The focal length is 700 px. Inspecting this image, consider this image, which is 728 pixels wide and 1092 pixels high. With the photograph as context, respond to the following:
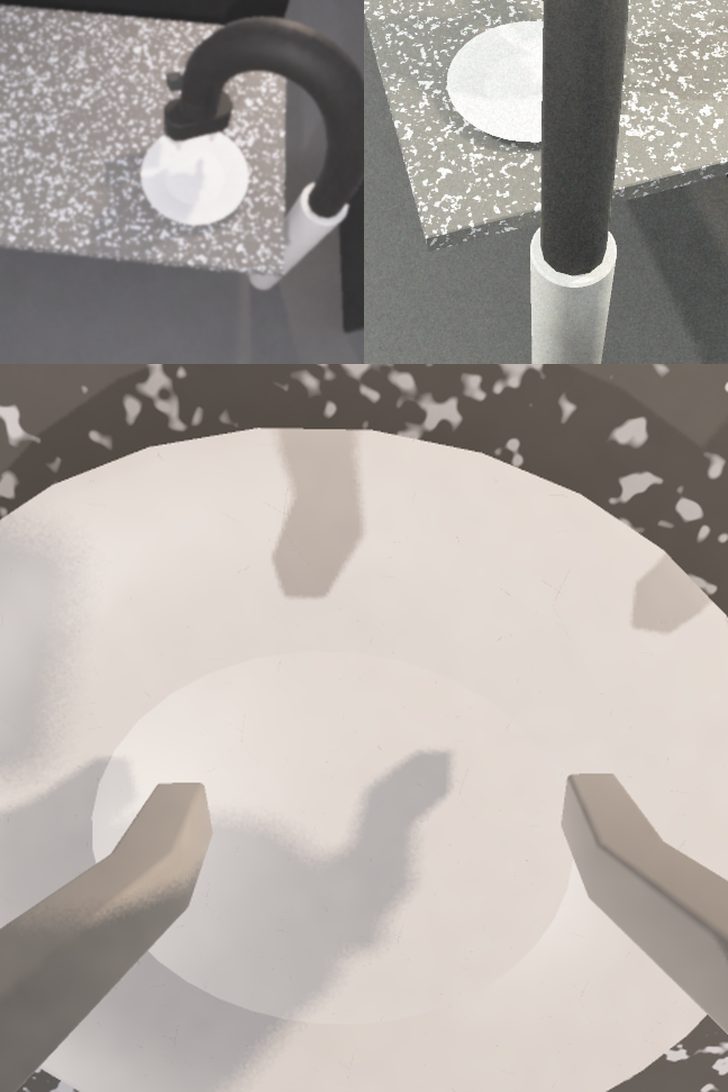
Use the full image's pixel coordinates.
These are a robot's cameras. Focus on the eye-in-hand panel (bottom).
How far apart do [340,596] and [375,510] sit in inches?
0.77

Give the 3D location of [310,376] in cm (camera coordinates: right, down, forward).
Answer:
(-1.0, -6.3, 12.5)

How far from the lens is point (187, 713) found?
15.6 centimetres

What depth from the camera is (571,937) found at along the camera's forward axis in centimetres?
18.4

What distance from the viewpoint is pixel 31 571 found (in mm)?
129

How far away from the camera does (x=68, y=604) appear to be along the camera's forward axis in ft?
0.441

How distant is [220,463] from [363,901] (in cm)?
11.4

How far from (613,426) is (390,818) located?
9.6 cm

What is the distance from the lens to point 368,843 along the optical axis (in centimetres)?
17.3

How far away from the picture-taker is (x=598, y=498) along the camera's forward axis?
0.439 ft

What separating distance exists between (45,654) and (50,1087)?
0.168 meters

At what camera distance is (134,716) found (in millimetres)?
156

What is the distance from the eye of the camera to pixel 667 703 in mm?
141

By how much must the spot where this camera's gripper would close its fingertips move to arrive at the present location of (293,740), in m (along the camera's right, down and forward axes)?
(-0.020, -0.010, 0.042)

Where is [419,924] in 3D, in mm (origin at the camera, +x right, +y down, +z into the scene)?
(15, 53, 187)

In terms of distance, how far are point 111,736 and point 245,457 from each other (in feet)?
0.240

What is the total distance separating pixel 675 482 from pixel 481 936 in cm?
12.1

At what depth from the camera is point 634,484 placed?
0.132 meters

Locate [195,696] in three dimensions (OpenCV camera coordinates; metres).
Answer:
(-0.037, -0.007, 0.154)
